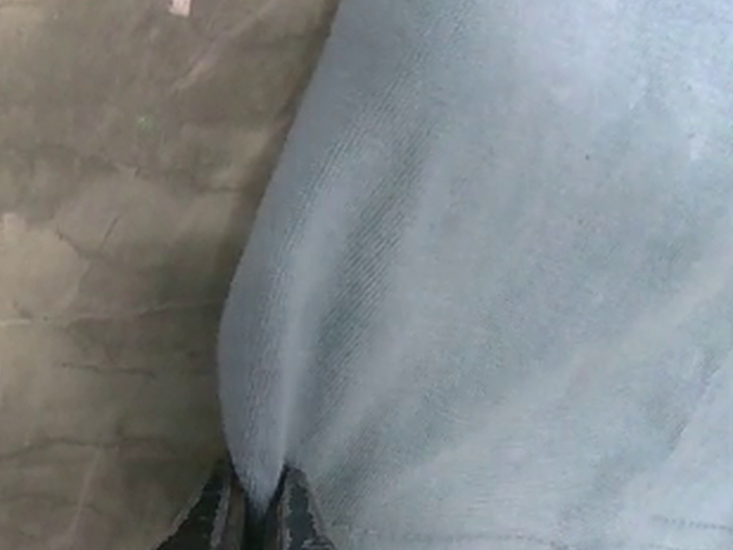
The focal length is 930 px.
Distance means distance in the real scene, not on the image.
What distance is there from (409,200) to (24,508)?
74 mm

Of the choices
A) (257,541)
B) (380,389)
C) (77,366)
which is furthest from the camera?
(380,389)

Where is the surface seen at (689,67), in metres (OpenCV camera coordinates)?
(0.050, -0.032, 0.151)

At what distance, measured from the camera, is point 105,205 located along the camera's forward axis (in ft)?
0.40

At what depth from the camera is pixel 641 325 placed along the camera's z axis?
17.1cm

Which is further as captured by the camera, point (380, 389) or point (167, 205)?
point (380, 389)

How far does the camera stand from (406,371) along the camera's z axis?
0.501 ft

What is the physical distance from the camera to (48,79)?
0.11 m

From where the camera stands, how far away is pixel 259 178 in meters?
0.13

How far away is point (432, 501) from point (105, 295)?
7.6cm

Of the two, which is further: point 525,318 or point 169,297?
point 525,318

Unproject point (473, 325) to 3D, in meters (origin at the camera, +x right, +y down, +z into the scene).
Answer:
(0.017, 0.009, 0.155)

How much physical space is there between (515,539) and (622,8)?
0.333ft

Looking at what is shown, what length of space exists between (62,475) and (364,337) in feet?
0.17

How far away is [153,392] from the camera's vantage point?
5.33 inches

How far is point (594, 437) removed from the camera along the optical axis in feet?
0.59

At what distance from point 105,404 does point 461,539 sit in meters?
0.08

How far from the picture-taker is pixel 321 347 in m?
0.14

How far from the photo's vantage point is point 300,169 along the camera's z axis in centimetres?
13.0

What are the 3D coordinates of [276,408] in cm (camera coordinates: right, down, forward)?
(-1.4, 2.1, 14.1)

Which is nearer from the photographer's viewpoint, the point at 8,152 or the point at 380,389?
the point at 8,152

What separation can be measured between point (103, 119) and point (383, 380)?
2.43 inches

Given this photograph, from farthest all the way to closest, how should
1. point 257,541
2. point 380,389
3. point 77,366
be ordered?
1. point 380,389
2. point 77,366
3. point 257,541
